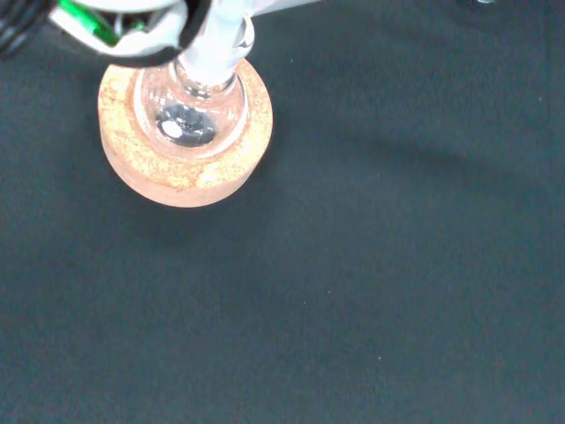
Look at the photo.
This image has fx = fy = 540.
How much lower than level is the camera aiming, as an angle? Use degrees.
67°
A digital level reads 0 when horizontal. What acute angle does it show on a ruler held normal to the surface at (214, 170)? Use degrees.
78°
